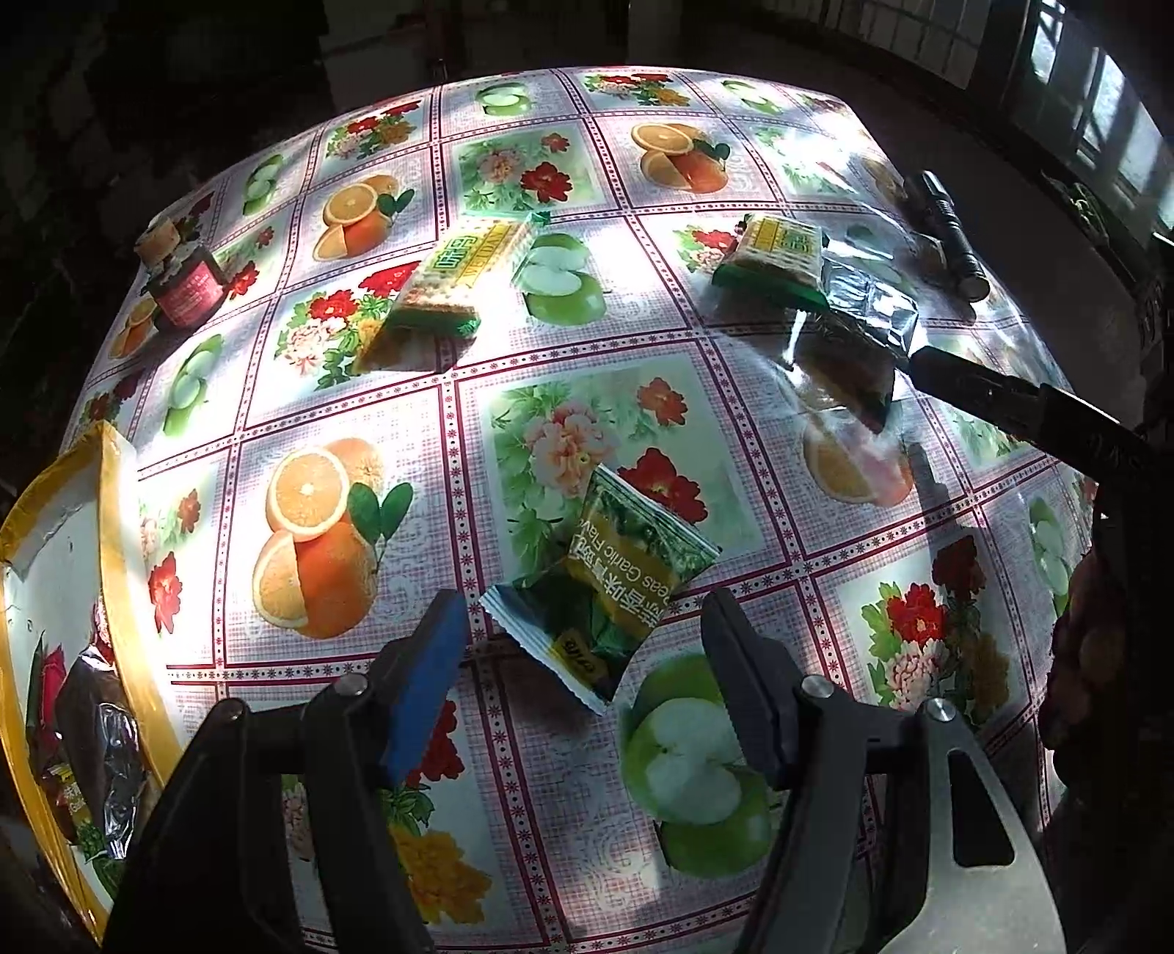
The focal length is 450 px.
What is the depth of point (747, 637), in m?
0.090
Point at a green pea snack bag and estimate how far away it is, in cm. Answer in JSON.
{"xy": [580, 614], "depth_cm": 13.4}
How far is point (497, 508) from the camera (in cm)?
17.1
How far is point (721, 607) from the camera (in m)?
0.102
